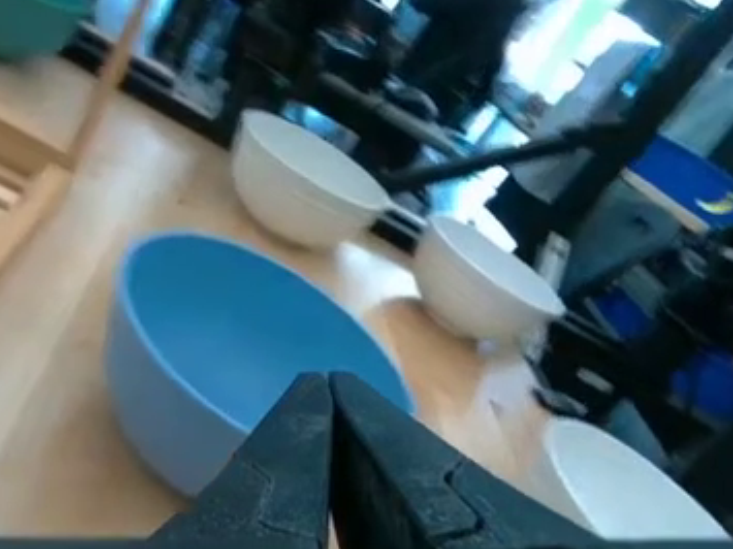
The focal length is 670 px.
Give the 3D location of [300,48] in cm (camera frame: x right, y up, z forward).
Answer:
(-6.9, 22.7, 67.5)

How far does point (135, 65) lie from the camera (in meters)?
0.695

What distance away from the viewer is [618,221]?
1.429 m

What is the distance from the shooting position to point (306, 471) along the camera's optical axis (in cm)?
7.2

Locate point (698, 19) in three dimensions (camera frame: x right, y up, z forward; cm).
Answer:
(32.8, 25.6, 73.2)

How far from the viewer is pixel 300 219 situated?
553 millimetres

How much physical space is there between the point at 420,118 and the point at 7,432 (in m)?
1.045

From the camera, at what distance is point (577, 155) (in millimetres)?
788

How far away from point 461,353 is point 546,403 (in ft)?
0.310

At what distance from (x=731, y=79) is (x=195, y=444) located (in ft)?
13.139

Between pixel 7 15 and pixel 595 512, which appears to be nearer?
pixel 595 512

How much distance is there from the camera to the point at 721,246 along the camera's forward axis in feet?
2.921

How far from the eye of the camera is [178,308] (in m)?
0.331

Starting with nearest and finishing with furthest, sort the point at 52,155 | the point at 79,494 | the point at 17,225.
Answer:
the point at 79,494 < the point at 17,225 < the point at 52,155

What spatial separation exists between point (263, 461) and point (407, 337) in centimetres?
50.6

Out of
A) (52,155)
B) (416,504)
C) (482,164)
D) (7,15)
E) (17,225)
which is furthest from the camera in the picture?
(482,164)

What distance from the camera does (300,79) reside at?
0.693 m

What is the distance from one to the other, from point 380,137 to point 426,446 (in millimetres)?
1098

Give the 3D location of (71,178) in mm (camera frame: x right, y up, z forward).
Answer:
(-195, 64, 419)

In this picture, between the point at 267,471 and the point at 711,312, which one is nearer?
the point at 267,471

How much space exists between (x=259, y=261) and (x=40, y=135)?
0.573 ft

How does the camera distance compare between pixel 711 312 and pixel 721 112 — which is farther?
pixel 721 112

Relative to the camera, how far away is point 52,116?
0.513 m
